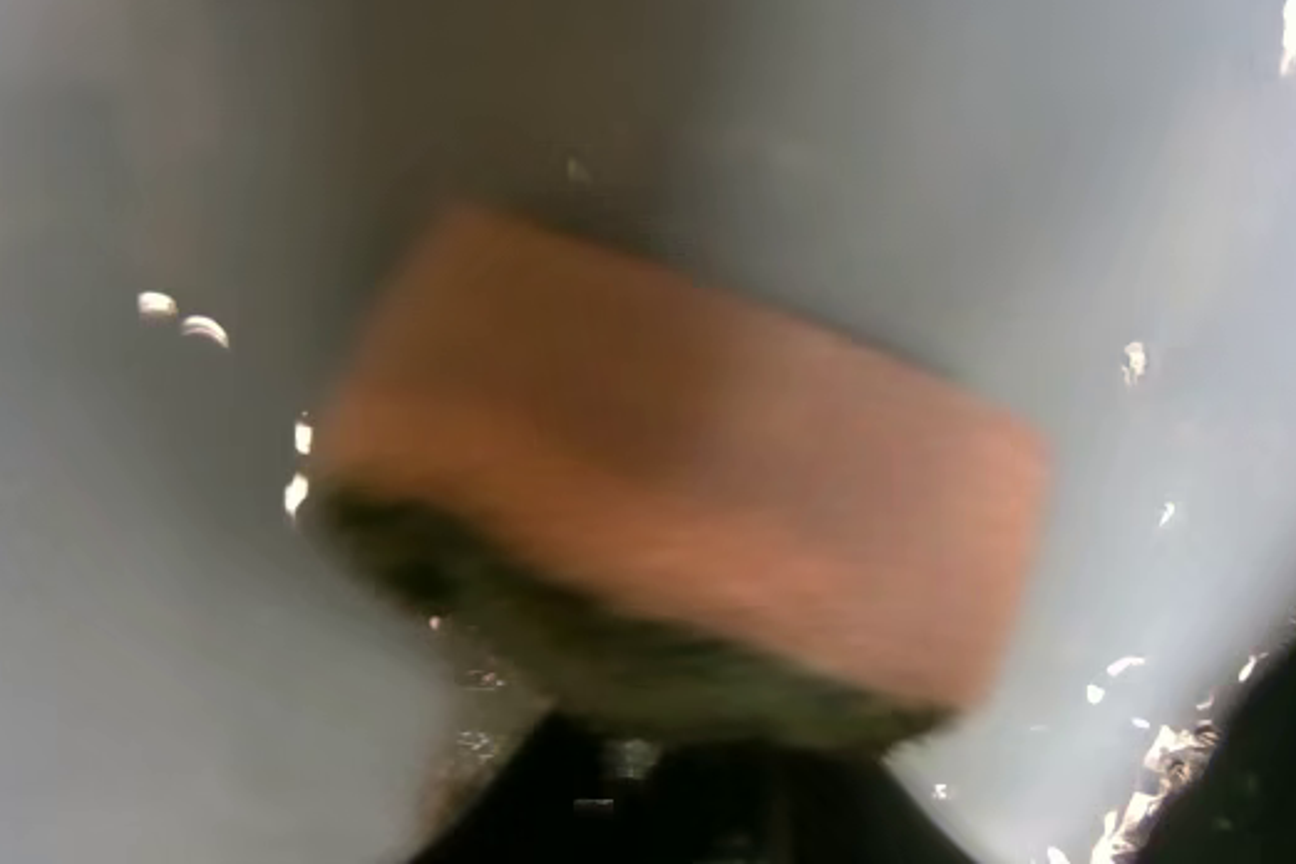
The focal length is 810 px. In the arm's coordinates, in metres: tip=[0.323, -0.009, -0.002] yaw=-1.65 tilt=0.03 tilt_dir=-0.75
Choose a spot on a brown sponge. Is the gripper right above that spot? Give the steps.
Brown sponge: pixel (669, 480)
Where the gripper would land: (687, 695)
Error right in the picture ≈ -0.002 m
Error up in the picture ≈ 0.036 m
Picture right, in the arm's axes = (cos(yaw), sin(yaw)) = (cos(-1.65), sin(-1.65)) = (-0.079, -0.997)
Picture up, in the arm's axes = (-sin(yaw), cos(yaw)) = (0.997, -0.079)
Move = error right × picture right + error up × picture up = -0.002 × (-0.079, -0.997) + 0.036 × (0.997, -0.079) = (0.036, -0.001) m
New position = tip + move = (0.323, -0.009) + (0.036, -0.001) = (0.359, -0.010) m
Distance to move = √(0.036² + (-0.001)²) = 0.036 m
Lined up (within 0.02 m)? 0.036 ≥ 0.02, so no
